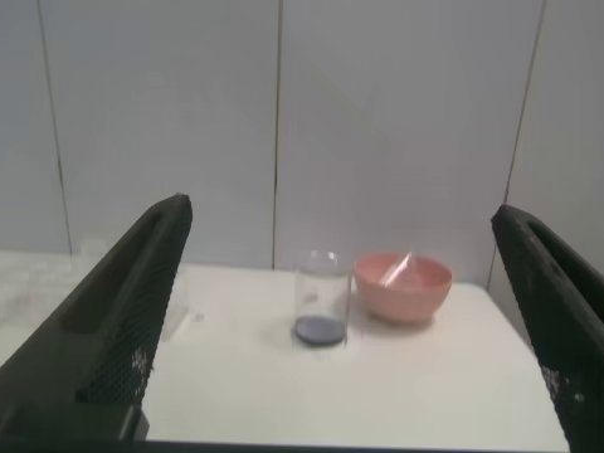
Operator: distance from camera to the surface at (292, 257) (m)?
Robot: Around 0.765 m.
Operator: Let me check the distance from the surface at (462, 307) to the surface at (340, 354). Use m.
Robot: Looks like 0.251 m.
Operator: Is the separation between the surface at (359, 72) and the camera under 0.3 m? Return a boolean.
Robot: False
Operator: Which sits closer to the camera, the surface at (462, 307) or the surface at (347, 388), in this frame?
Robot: The surface at (347, 388) sits closer.
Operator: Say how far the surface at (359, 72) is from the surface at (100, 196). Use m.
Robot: My estimate is 0.516 m.
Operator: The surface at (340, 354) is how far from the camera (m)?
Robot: About 0.523 m.
